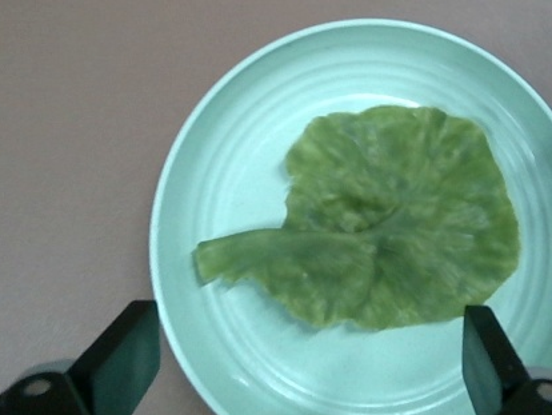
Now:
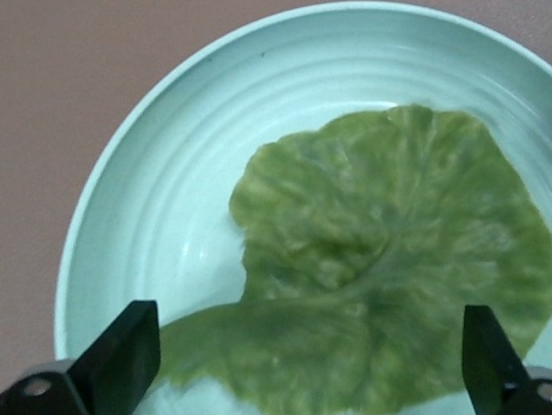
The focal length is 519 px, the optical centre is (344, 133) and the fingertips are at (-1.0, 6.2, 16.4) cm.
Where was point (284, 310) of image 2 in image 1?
[317, 239]
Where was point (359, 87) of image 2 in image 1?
[394, 86]
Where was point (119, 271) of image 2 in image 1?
[194, 192]
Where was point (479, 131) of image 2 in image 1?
[479, 136]
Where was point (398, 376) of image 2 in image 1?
[388, 304]
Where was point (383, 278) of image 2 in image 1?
[390, 230]
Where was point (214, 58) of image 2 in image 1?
[292, 44]
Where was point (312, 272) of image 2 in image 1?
[337, 219]
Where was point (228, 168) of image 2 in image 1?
[285, 130]
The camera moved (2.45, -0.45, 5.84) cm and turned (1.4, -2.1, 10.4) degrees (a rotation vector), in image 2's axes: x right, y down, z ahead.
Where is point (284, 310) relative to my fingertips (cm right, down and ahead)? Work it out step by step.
In image 1: (317, 239)
Lens distortion: small
Without the rotation = (317, 239) rotated by (-1.4, 2.1, -10.4) degrees = (357, 254)
Shift in x = 357 - 284 = 73 px
Pixels from centre = 357 - 344 = 13 px
Depth = (focal length * move right - pixels from centre * move ahead) / shift = (519 * 2.45 - 13 * 5.84) / 73 = (1271.55 - 75.92) / 73 = 1195.63 / 73 = 16.4 cm
Right of the camera = (x - centre x) * depth / focal length = (284 - 344) * 16.4 / 519 = -1.9 cm
Down from the camera = (y - centre y) * depth / focal length = (310 - 133) * 16.4 / 519 = 5.6 cm
From the fingertips = (right, down, depth) - fingertips = (-1.9, 5.6, 16.4) - (-1.0, 6.2, 16.4) = (-0.9, -0.6, 0.0) cm
Would the fingertips close on that exact spot? yes
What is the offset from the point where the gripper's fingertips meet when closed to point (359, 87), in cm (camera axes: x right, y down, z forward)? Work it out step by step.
In image 1: (394, 86)
Lens distortion: small
Without the rotation = (394, 86) rotated by (-1.4, 2.1, -10.4) degrees = (405, 89)
Shift in x = 405 - 359 = 46 px
Pixels from centre = 405 - 344 = 61 px
Depth = (focal length * move right - pixels from centre * move ahead) / shift = (519 * 2.45 - 61 * 5.84) / 46 = (1271.55 - 356.24) / 46 = 915.31 / 46 = 19.9 cm
Right of the camera = (x - centre x) * depth / focal length = (359 - 344) * 19.9 / 519 = 0.6 cm
Down from the camera = (y - centre y) * depth / focal length = (87 - 133) * 19.9 / 519 = -1.8 cm
From the fingertips = (right, down, depth) - fingertips = (0.6, -1.8, 19.9) - (-1.0, 6.2, 16.4) = (1.6, -8.0, 3.5) cm
Would the fingertips close on that exact spot? no
